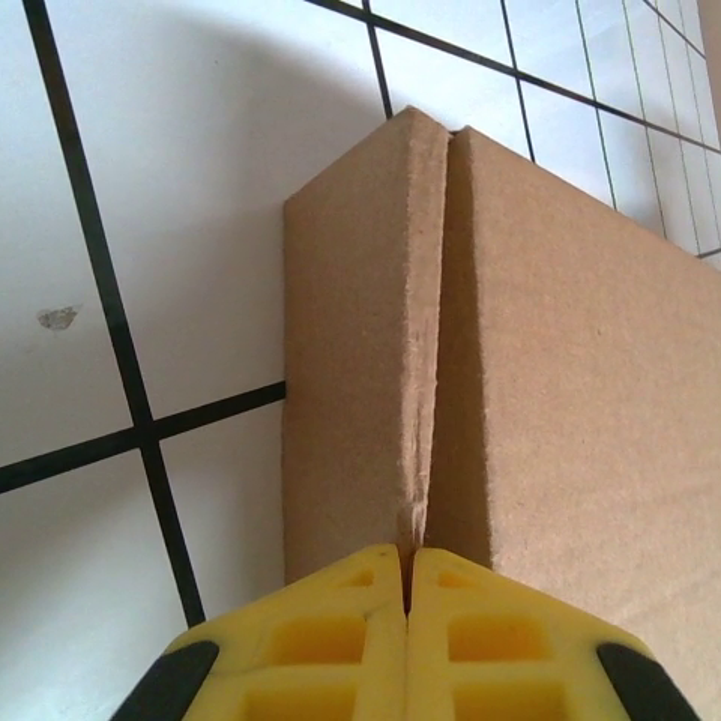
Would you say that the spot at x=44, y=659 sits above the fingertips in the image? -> no
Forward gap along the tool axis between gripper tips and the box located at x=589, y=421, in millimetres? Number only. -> 52
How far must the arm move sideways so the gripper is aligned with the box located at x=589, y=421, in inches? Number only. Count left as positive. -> -1.8
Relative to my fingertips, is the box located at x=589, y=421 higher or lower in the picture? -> higher
